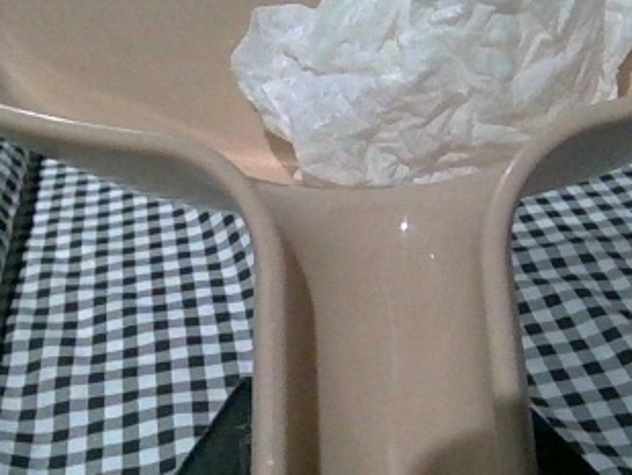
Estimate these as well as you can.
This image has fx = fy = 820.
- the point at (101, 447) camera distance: 480 mm
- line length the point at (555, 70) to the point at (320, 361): 85 mm
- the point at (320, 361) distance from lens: 89 mm
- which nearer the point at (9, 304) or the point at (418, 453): the point at (418, 453)
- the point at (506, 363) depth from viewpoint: 81 mm
